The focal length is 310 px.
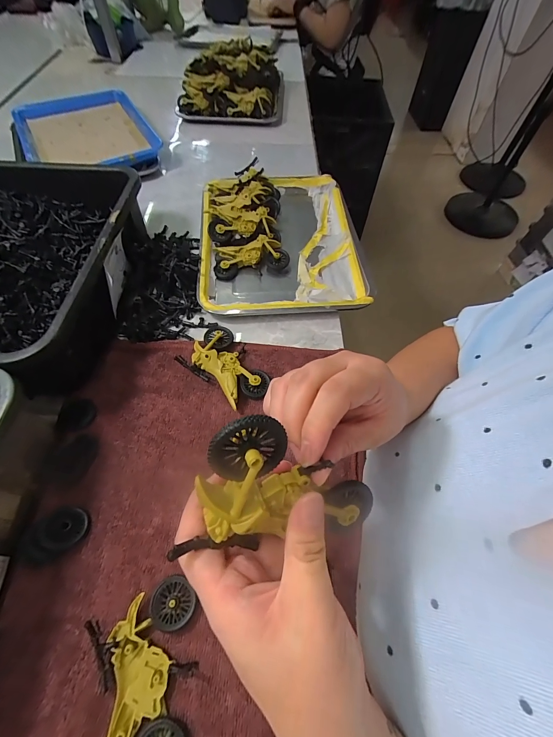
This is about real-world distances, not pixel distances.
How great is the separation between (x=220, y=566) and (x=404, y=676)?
13.1cm

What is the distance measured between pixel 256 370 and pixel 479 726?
0.315 metres

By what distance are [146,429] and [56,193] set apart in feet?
1.415

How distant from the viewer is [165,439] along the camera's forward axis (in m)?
0.340

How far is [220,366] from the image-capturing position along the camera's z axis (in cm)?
37.3

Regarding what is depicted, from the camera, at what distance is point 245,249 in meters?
0.489

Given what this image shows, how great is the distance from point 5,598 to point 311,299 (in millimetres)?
458

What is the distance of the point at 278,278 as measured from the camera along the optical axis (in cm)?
48.9

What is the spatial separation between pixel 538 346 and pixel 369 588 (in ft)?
0.686

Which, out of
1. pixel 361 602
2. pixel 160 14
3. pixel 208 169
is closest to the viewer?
pixel 361 602

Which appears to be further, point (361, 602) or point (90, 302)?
point (90, 302)

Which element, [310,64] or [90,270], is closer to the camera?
[90,270]

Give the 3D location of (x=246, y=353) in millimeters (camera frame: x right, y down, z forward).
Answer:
(-39, -20, 400)

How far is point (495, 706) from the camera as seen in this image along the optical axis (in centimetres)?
14.0

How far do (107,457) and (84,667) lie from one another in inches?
6.56

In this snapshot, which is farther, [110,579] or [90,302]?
[90,302]

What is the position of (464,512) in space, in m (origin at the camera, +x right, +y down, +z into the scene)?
(0.115, 0.089, 0.187)

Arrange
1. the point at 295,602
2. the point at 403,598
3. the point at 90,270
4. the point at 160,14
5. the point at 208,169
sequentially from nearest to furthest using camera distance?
the point at 295,602
the point at 403,598
the point at 90,270
the point at 208,169
the point at 160,14

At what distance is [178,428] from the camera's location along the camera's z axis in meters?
0.349

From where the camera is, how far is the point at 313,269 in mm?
496

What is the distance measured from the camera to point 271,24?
121.4 cm

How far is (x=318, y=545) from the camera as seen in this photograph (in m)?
0.151

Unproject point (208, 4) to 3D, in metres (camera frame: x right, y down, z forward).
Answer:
(-0.295, -1.576, 1.323)
